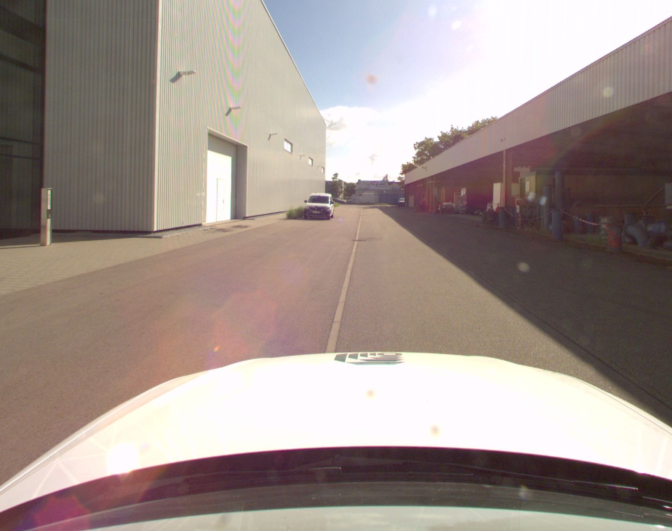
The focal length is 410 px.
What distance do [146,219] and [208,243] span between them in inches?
125

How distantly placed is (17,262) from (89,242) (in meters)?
3.83

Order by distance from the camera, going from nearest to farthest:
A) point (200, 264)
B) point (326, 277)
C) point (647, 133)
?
1. point (326, 277)
2. point (200, 264)
3. point (647, 133)

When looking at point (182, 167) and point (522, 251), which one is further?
point (182, 167)

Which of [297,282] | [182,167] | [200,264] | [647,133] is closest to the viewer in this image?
[297,282]

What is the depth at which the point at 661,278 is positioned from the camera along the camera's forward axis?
284 inches

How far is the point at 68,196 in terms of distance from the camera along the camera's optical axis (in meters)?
14.5

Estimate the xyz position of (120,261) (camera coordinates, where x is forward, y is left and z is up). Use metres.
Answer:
(9.20, 4.54, 0.13)

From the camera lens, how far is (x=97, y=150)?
14.1 metres

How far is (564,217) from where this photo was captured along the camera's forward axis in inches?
642

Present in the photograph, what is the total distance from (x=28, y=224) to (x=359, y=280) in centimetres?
1286

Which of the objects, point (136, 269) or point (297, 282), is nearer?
point (297, 282)

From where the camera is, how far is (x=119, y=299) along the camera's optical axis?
20.0 ft

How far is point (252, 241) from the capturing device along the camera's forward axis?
13842 millimetres

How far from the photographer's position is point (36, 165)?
14.3 m

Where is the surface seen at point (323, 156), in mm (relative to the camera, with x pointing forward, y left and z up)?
(68829, 2040, 18317)

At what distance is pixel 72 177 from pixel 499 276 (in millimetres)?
14051

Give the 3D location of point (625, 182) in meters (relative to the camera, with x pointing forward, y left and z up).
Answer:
(20.72, -15.47, 4.30)

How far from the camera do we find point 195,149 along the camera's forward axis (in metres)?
17.2

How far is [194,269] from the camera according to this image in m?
8.53

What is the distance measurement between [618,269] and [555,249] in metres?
3.18

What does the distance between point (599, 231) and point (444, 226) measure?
27.9ft
